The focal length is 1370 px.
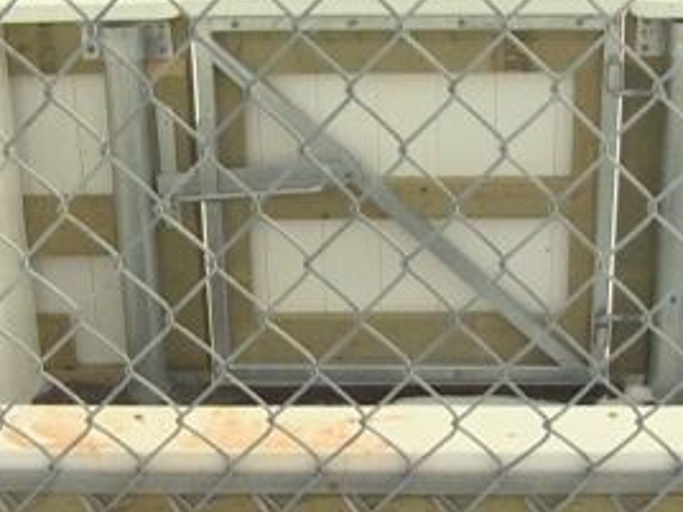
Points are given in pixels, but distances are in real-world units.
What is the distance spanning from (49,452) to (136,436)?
90 millimetres

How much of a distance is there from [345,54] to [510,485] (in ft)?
8.27

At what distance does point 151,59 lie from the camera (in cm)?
383

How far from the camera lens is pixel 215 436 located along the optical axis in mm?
1449

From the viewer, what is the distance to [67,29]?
3.90 metres

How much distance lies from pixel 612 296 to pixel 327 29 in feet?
3.74

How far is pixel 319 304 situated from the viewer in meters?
4.22

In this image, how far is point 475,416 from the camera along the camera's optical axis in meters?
1.47

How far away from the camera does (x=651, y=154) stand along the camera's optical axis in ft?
13.0

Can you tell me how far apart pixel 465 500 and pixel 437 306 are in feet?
9.17

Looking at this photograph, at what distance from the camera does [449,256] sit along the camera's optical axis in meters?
3.92

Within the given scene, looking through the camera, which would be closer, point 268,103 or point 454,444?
point 454,444

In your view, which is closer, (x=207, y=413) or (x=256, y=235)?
(x=207, y=413)

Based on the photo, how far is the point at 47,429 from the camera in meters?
1.48

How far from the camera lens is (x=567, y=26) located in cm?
370

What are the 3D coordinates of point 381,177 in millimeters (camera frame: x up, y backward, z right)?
(226, -3921, 114)

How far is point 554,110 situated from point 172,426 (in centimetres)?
259

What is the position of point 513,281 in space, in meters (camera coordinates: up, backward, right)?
(-0.08, -4.07, 0.51)

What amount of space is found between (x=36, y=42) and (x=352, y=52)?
90cm

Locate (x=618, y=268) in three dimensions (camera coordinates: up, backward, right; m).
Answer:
(-0.04, -4.01, 0.81)

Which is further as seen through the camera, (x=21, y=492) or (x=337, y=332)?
(x=337, y=332)
